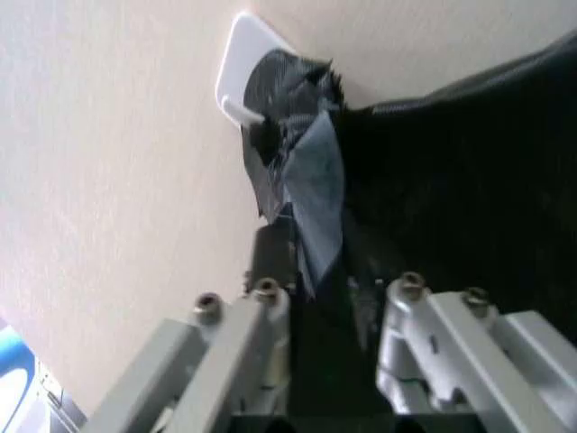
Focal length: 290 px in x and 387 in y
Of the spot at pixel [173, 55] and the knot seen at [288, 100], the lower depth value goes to the knot seen at [288, 100].
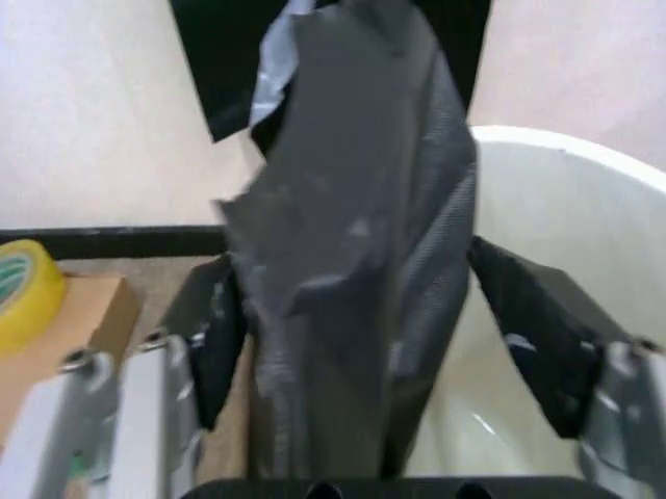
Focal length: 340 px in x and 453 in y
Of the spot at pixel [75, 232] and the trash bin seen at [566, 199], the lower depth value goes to the trash bin seen at [566, 199].
